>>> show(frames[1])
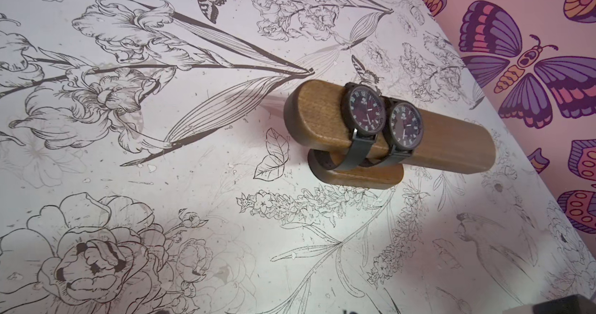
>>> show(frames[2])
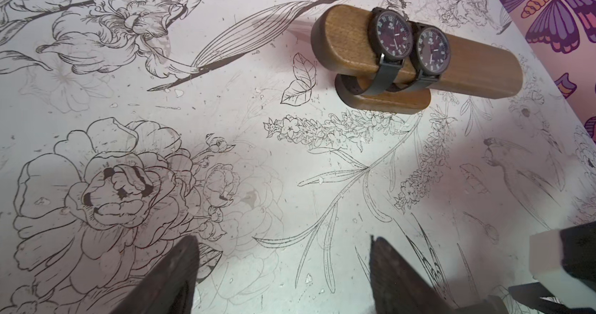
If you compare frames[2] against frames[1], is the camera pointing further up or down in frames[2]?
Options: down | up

down

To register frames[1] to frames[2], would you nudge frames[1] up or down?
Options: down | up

up

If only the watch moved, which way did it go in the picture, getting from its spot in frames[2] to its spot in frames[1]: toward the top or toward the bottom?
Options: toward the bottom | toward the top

toward the bottom

